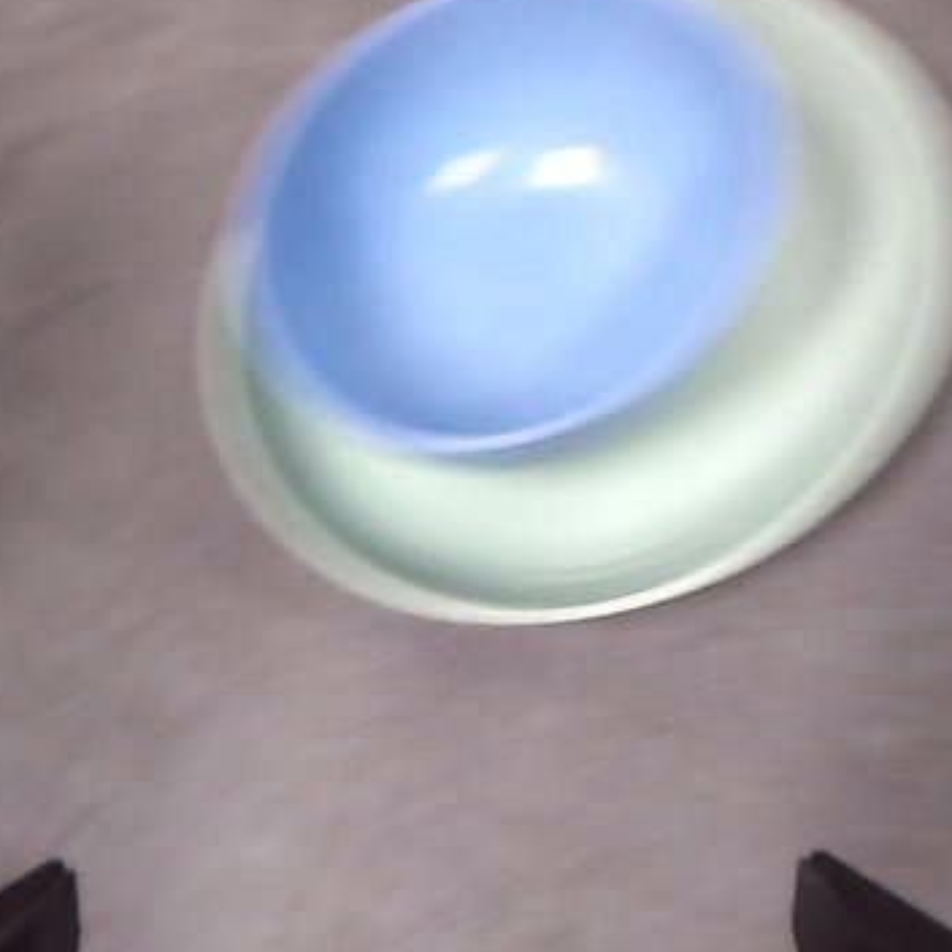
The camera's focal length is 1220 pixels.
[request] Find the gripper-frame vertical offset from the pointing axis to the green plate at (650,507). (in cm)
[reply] down: 2.4 centimeters
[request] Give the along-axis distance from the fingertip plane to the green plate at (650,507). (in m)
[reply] 0.218 meters
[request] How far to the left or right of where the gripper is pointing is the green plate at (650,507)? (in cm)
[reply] right: 5.9 centimeters
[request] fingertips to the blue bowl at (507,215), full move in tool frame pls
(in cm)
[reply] right: 2.2 centimeters, up: 4.8 centimeters, forward: 28.9 centimeters
